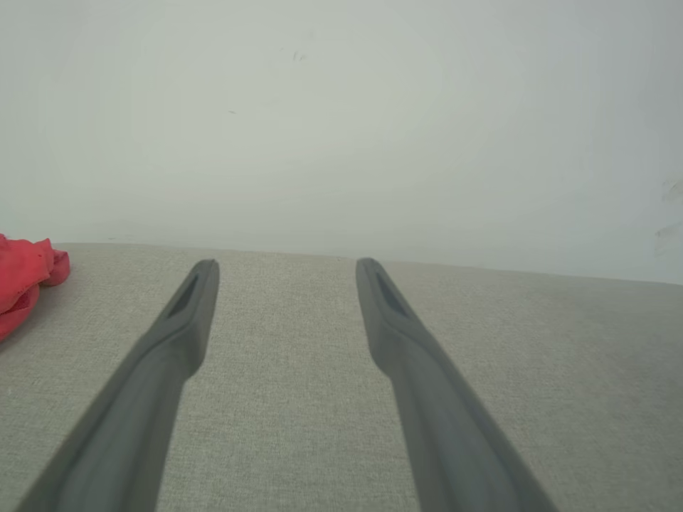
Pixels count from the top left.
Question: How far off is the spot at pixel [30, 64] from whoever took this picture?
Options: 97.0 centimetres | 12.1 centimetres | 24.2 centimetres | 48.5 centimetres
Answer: 48.5 centimetres

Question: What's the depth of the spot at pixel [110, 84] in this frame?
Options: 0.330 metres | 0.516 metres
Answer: 0.516 metres

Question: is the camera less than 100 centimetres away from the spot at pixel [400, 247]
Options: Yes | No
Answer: Yes

